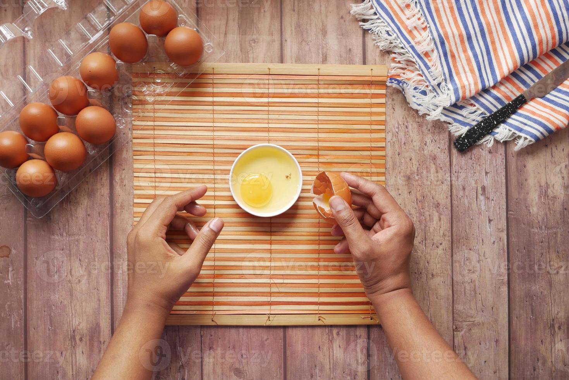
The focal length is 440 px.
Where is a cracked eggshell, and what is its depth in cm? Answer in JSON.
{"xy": [327, 191], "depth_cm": 49.5}
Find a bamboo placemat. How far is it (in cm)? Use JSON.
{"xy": [246, 241], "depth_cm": 51.9}
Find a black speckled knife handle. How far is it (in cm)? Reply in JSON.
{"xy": [488, 124], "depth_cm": 53.0}
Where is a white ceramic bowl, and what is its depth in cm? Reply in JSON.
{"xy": [252, 209], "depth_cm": 50.4}
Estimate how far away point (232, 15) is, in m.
0.529
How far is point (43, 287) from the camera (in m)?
0.526
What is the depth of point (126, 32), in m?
0.475
